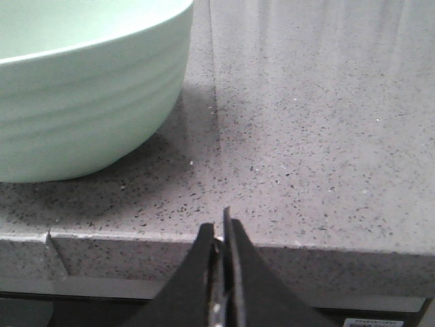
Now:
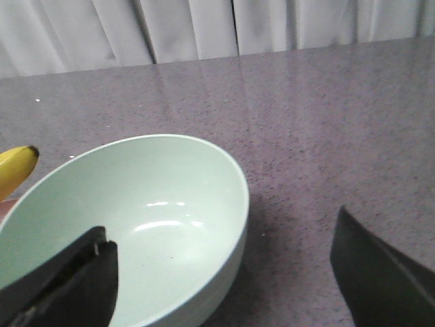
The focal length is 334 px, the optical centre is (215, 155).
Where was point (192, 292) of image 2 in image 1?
[100, 42]
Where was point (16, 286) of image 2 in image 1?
on the gripper
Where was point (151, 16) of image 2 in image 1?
out of view
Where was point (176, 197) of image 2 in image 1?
hidden
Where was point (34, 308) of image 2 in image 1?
on the gripper
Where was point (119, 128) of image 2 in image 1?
hidden
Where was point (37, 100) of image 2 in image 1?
out of view
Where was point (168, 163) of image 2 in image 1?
[108, 19]
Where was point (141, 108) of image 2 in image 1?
hidden
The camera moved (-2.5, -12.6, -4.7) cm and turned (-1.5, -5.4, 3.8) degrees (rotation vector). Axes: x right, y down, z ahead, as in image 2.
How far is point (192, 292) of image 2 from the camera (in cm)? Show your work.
Same point in image 1: (100, 42)
Lens distortion: small
Without the rotation = (100, 42) rotated by (1.5, 5.4, -3.8) degrees = (126, 42)
Parallax in y = 42 - 292 = -250 px
Pixels from centre = 42 - 155 = -113 px
Depth = (focal length × move down - pixels from centre × move ahead) / parallax = (334 × (-12.6) - (-113) × (-4.7)) / (-250) = (-4208.4 - 531.1) / (-250) = -4739.5 / (-250) = 19.0 cm
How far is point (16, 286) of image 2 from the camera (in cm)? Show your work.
Same point in image 1: it moves with the camera, so can't triangulate
Estimated depth ≈ 7.8 cm
